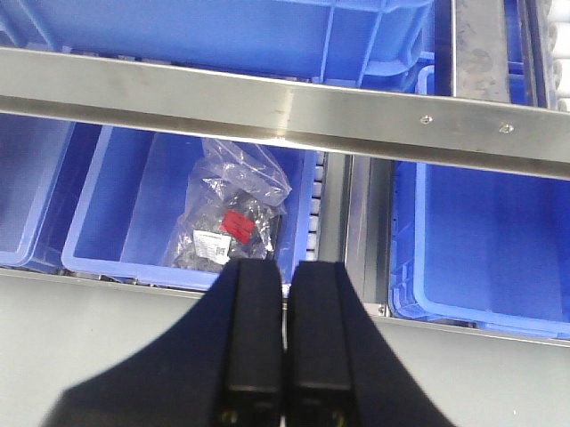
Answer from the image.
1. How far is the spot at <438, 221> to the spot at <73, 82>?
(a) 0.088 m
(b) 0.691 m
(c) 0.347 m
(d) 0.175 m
b
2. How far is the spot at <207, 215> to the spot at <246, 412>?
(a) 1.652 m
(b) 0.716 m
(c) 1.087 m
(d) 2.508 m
b
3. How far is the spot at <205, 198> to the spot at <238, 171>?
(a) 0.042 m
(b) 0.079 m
b
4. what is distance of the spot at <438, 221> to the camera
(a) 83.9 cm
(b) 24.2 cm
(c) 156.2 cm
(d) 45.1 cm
a
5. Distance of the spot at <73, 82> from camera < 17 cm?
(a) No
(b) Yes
a
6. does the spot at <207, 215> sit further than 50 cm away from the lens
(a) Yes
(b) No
a
